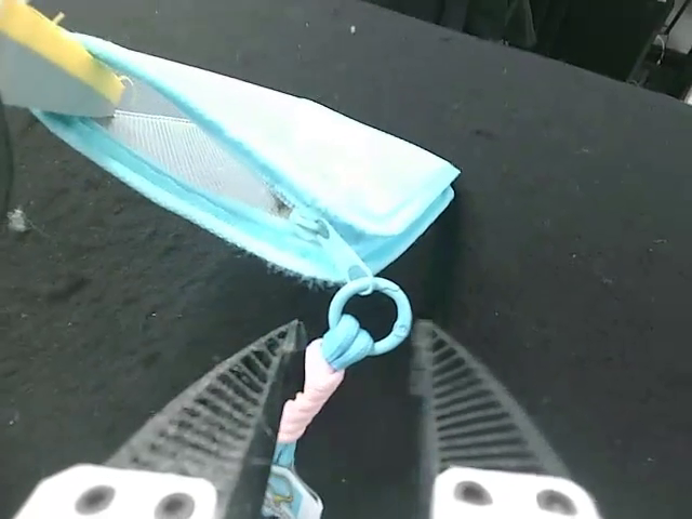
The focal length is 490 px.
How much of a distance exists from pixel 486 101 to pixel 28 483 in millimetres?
361

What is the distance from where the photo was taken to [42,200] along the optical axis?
299mm

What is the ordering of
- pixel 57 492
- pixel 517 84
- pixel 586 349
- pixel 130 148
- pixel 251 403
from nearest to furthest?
pixel 57 492 < pixel 251 403 < pixel 130 148 < pixel 586 349 < pixel 517 84

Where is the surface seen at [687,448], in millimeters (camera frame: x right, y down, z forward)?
(155, 86, 218)

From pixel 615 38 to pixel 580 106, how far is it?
1.065 meters

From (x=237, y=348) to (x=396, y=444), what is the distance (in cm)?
8.7

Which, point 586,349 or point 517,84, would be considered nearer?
point 586,349

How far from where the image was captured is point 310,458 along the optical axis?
0.212m

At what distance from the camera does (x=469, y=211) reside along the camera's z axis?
0.987 ft

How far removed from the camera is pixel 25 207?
11.64 inches

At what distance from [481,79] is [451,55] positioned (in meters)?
0.039

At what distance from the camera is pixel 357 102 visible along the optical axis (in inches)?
14.51

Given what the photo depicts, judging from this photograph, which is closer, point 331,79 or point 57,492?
point 57,492

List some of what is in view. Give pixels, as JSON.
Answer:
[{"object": "zipper slider", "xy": [310, 226]}]

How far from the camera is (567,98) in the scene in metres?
0.373

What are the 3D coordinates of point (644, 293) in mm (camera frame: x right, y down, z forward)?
(165, 21, 266)

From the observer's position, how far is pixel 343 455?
8.39 inches

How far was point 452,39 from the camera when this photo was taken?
425mm
